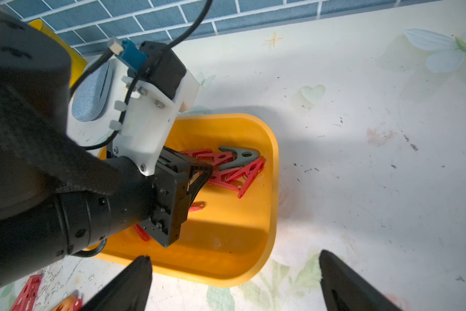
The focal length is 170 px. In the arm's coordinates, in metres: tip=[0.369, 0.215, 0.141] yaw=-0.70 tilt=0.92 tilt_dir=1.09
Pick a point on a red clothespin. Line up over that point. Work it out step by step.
Red clothespin: at (24, 301)
Spot straight below the gripper: (260, 253)
Error right in the image: about -0.361 m
Error up in the image: about -0.068 m
Image right, in the arm's axes = (cos(yaw), sin(yaw)) = (cos(-0.70), sin(-0.70)) = (0.765, -0.644)
Image up, in the arm's axes = (-sin(yaw), cos(yaw)) = (0.644, 0.765)
Move = error right * image right + error up * image up = -0.361 * (0.765, -0.644) + (-0.068) * (0.644, 0.765) = (-0.320, 0.180) m
Target = tip + move = (0.369, 0.215) + (-0.320, 0.180) = (0.049, 0.395) m
Length of the move = sqrt((-0.320)^2 + 0.180^2) = 0.367 m
Already lined up (within 0.02 m)? 0.367 >= 0.02, so no
